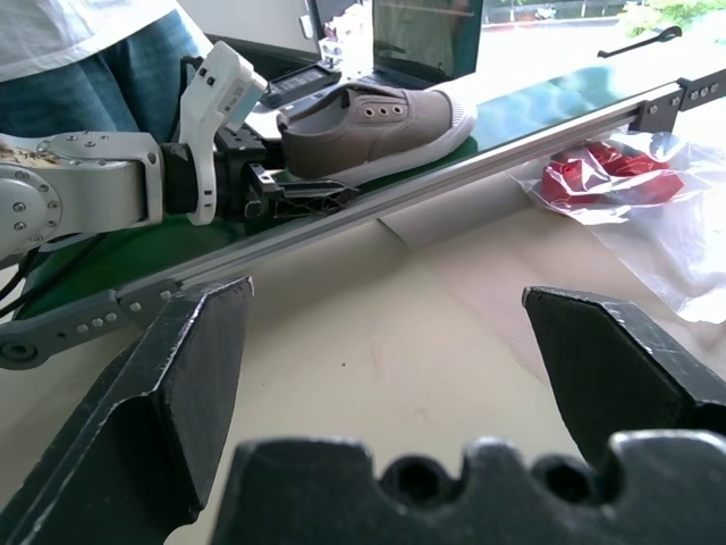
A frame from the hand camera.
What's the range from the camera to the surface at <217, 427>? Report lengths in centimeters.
Approximately 7.6cm.
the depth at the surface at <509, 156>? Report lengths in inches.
About 14.4in.
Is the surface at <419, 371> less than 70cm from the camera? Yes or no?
Yes
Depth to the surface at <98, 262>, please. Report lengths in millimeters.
It's roughly 342mm from the lens.
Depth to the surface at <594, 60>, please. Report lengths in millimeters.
Close to 446mm.
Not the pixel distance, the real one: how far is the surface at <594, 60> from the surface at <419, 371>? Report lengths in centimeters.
Close to 37.1cm.
